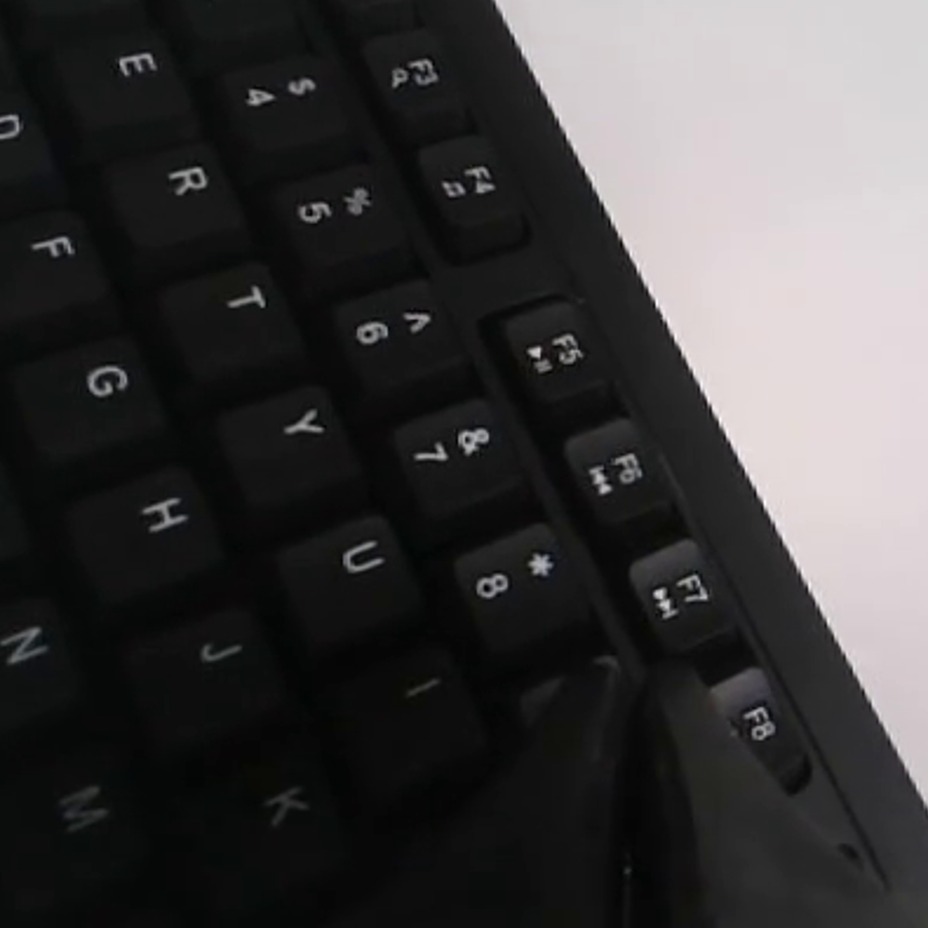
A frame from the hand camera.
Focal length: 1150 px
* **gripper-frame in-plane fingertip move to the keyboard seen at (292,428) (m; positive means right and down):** [-0.042, -0.029]
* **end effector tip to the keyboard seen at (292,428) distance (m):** 0.066
